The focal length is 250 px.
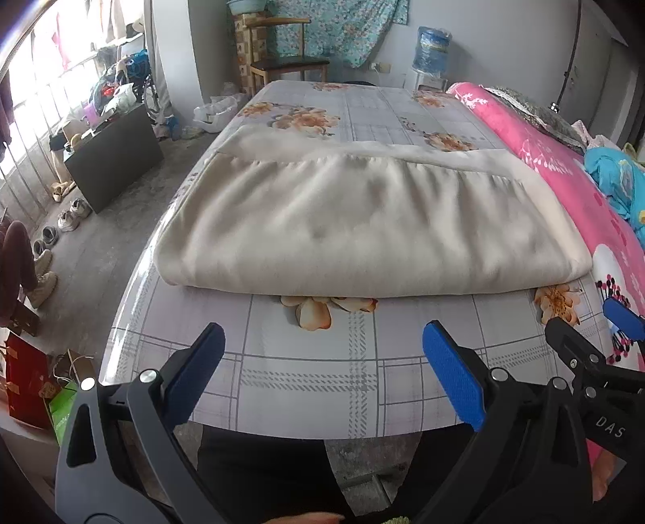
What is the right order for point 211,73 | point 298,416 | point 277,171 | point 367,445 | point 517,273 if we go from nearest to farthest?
point 298,416, point 517,273, point 277,171, point 367,445, point 211,73

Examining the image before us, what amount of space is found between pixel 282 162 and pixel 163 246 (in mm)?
160

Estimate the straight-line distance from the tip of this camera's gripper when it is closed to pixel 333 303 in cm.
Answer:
6.9

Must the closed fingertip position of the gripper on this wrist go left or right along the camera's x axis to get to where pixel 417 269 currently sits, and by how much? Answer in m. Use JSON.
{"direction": "right", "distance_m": 0.073}

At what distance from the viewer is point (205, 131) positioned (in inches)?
53.90

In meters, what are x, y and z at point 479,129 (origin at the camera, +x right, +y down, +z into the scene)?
(0.356, -0.295, 0.432)

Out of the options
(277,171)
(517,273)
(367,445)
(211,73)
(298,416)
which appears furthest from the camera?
(211,73)

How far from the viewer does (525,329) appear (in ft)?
0.589

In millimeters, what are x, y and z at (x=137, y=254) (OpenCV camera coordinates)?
(-771, -14, 811)

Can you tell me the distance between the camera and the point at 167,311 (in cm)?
18.7

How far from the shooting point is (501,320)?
187 millimetres

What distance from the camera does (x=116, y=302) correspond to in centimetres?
68.4

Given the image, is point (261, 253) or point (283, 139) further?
point (283, 139)

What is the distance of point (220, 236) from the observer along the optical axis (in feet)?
0.677

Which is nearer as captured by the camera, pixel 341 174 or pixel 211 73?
pixel 341 174

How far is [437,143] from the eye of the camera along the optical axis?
37.5cm

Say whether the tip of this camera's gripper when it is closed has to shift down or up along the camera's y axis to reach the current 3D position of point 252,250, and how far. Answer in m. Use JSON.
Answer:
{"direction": "up", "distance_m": 0.040}

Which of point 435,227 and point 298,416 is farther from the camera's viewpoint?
point 435,227

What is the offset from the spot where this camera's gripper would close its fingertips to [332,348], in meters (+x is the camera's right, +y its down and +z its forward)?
(0.006, 0.033, 0.047)

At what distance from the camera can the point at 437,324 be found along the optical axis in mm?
102

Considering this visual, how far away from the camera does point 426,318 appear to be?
19.1 centimetres

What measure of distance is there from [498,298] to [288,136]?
31.6 cm

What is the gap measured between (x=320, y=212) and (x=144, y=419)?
0.199 metres

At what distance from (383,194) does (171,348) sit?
0.238 meters

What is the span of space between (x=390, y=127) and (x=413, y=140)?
57 millimetres

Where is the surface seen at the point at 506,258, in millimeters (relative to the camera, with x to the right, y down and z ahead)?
(174, 0, 191)

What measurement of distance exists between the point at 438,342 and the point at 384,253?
10.5 centimetres
